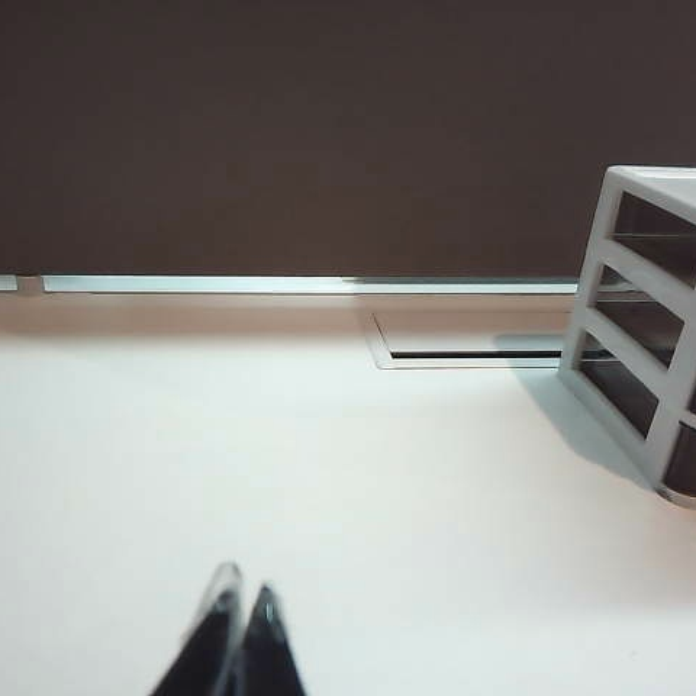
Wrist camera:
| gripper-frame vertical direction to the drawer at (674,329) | down |
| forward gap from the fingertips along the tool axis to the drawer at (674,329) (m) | 0.28 |
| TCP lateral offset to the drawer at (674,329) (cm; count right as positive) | 22 |
